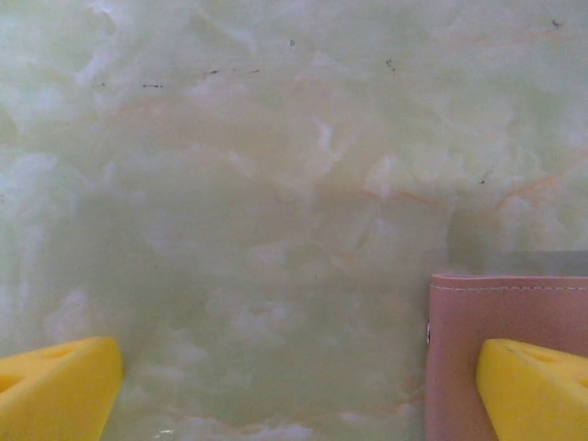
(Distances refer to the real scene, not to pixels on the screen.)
| spatial distance pixel [400, 282] to pixel [166, 78] | 8.6cm |
| pixel [166, 78] observed depth | 9.9cm |
| pixel [445, 307] z-depth | 9.5cm |
| depth of pixel [400, 282] | 10.1cm |
| pixel [318, 177] distance from viewpoint | 10.1cm |
| direct distance pixel [187, 147]–pixel [199, 79] | 1.9cm |
